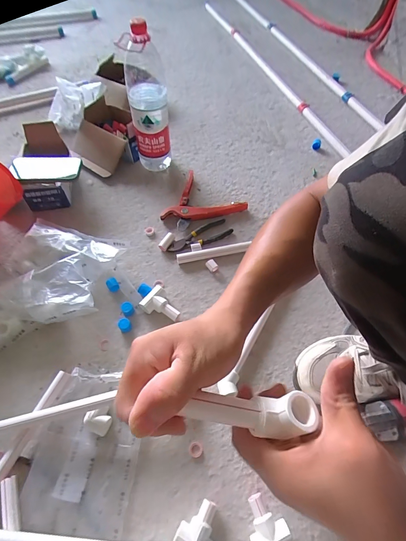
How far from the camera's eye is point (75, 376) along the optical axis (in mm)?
510

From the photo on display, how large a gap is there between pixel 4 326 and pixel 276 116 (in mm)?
980

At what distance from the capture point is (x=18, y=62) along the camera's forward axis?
1.058 meters

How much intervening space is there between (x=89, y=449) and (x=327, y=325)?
475mm

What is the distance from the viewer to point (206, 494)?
17.21 inches

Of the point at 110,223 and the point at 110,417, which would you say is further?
the point at 110,223

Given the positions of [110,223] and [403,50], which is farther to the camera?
[403,50]

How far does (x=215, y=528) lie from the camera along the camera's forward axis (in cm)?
41.9

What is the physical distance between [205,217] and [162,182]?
0.178 m

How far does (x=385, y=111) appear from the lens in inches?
39.35

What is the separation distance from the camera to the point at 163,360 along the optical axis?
0.702ft

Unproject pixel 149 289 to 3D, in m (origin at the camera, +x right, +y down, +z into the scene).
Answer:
(-0.109, 0.039, 0.601)

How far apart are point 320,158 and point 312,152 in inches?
1.28

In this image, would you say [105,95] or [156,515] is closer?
[156,515]

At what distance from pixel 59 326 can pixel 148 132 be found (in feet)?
1.584

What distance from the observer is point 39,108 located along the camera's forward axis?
93.0 centimetres

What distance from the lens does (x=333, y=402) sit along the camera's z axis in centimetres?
21.6

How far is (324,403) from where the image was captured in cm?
21.8

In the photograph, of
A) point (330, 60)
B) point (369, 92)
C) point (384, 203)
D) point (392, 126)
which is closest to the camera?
point (384, 203)

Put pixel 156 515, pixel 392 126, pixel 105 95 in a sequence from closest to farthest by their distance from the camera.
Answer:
1. pixel 392 126
2. pixel 156 515
3. pixel 105 95

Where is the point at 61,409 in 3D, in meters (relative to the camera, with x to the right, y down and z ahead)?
(-0.217, 0.213, 0.448)

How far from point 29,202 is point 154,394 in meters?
0.685

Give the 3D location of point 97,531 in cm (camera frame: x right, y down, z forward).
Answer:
(-14.7, 36.4, 40.9)
